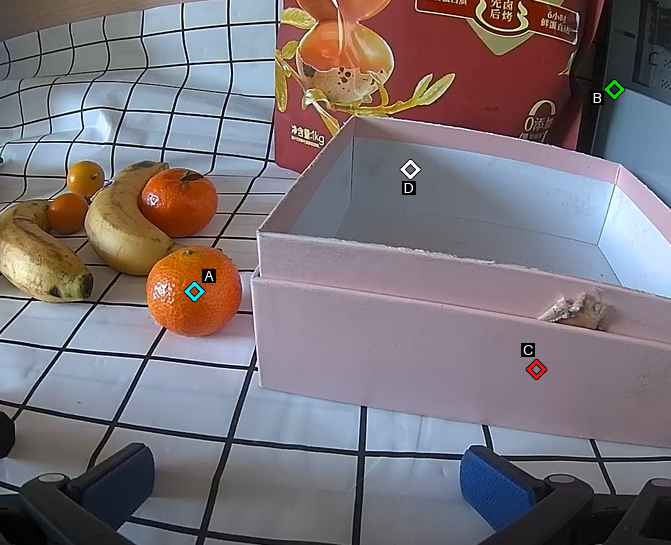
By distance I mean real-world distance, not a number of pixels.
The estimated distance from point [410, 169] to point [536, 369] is 7.7 inches.
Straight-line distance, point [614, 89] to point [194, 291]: 13.9 inches.
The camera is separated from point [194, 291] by 7.5 inches.
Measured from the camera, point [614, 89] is 12.4 inches away.
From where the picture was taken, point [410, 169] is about 12.4 inches away.
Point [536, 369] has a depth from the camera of 5.9 inches.
